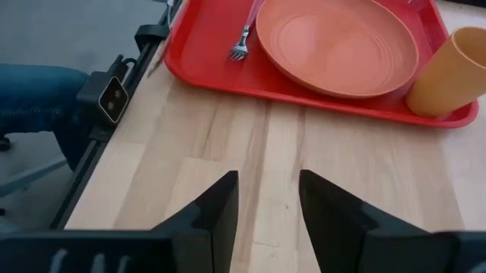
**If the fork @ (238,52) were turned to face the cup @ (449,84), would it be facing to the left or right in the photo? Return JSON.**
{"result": "right"}

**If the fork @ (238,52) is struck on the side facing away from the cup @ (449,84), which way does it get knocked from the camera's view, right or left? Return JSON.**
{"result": "right"}

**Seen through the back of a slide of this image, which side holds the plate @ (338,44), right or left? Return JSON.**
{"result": "left"}

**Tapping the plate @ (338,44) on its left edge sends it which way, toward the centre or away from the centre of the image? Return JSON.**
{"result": "away from the centre"}

